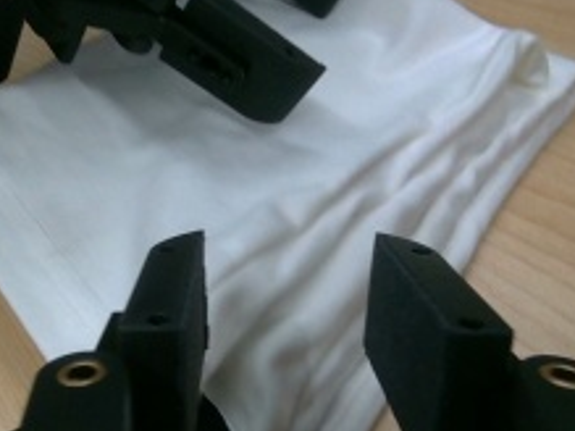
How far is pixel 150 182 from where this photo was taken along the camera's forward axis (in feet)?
0.574

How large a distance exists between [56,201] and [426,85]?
0.414ft

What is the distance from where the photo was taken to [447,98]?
192 millimetres

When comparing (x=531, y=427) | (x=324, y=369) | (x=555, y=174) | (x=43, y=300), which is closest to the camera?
(x=531, y=427)

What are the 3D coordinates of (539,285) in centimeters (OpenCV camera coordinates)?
(6.7, 1.9, 15.9)

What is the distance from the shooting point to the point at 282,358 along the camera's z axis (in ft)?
0.400

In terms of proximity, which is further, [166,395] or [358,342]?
[358,342]

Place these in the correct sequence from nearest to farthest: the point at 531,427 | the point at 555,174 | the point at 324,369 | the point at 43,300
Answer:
the point at 531,427, the point at 324,369, the point at 43,300, the point at 555,174

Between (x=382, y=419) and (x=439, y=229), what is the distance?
58mm

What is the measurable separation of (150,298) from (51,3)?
0.087 m

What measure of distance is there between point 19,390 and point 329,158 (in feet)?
0.370

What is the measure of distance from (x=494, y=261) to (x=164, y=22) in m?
0.110

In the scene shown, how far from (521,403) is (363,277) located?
84mm

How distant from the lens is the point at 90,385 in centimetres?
6.4

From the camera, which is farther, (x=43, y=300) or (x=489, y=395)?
(x=43, y=300)

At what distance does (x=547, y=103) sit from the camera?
7.71 inches

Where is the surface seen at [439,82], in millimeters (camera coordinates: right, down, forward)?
(50, -44, 198)

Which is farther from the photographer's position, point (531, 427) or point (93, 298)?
point (93, 298)

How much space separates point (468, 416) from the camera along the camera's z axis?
0.074 metres

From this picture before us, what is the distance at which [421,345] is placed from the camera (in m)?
0.080

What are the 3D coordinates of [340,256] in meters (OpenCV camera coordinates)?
(0.014, 0.011, 0.154)

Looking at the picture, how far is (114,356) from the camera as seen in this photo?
0.069m

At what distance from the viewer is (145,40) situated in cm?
14.5
